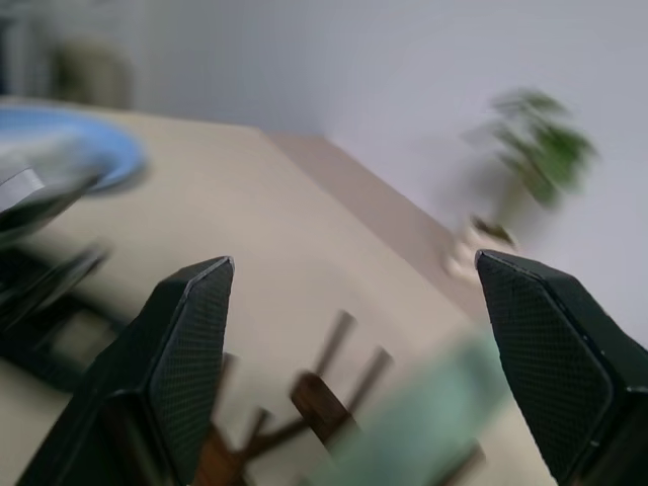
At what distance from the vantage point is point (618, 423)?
59 millimetres

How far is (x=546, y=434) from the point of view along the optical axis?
7.4 centimetres

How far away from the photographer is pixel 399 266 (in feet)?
1.848

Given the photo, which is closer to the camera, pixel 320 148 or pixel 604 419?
pixel 604 419

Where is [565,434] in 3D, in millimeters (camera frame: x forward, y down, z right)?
(68, 32, 42)

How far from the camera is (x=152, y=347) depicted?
0.061m

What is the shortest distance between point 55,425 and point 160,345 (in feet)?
0.055

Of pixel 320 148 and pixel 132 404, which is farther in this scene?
pixel 320 148

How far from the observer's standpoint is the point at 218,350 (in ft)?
0.302

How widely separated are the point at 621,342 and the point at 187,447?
0.074 metres

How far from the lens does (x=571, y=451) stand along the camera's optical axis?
0.217ft

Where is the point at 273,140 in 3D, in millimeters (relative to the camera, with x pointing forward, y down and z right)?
(812, -213, -94)

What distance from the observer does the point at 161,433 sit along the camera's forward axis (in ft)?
0.199

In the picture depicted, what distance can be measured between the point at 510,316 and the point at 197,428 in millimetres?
68

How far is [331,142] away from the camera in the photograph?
897 mm

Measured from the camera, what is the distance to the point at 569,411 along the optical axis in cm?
6.7

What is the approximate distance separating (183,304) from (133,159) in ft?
1.640

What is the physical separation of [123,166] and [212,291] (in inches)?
18.52

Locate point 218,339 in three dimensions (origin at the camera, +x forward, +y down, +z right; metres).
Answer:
(0.092, 0.022, -0.023)
